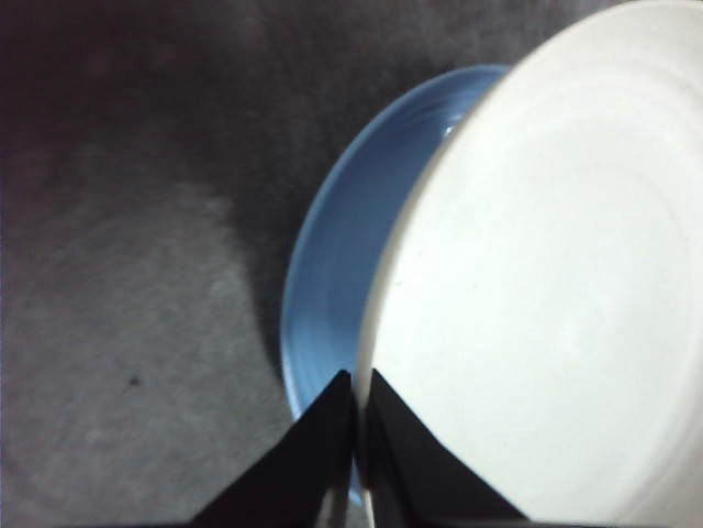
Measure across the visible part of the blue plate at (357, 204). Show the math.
True size ≈ 13.2 cm
Edge pixels: (284, 383), (439, 76)
Size in the image = √((439 − 284)² + (383 − 76)²) = 344 px
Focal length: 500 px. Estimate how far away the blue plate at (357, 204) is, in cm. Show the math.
Depth = focal length × true size ÷ size in the image = 500 × 13.2 ÷ 344 = 19.2 cm
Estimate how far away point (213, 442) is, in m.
0.200
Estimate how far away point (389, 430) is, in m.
0.092
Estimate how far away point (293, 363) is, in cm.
19.1
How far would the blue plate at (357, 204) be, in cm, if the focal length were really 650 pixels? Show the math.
Depth = focal length × true size ÷ size in the image = 650 × 13.2 ÷ 344 = 24.9 cm
